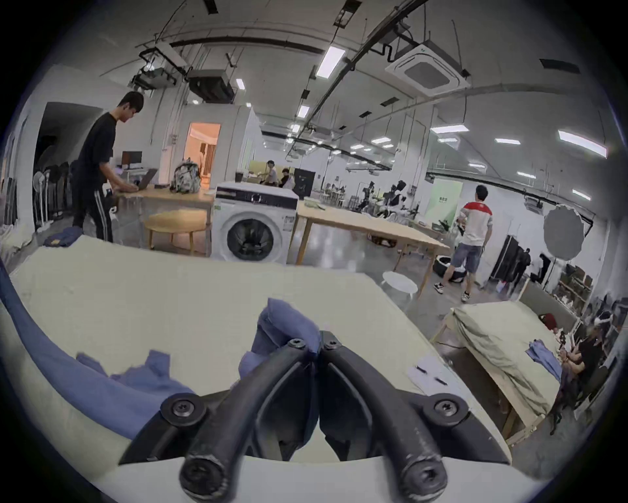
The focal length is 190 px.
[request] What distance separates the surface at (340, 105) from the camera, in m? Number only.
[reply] 6.865
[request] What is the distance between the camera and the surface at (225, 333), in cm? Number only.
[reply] 43.3
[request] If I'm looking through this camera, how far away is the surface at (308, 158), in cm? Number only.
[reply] 720.9
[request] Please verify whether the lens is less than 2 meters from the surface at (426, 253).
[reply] No.
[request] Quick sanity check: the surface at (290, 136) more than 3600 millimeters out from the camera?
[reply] Yes.
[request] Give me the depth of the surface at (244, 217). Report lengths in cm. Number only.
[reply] 122.0
